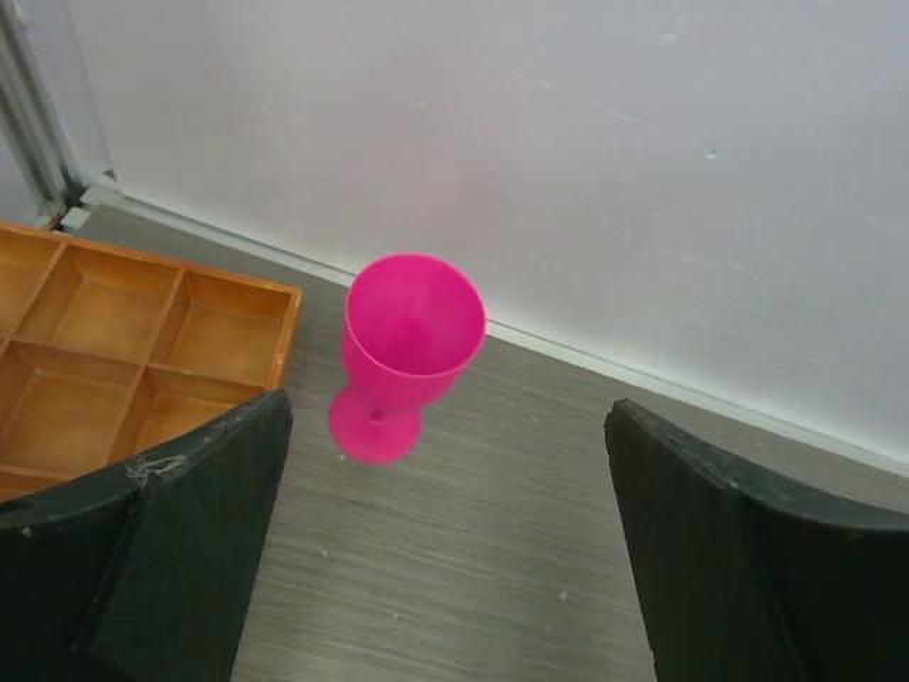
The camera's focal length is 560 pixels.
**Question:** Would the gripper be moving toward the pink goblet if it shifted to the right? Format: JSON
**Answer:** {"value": false}

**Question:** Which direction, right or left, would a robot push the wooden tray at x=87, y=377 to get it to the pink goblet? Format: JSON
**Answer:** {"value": "right"}

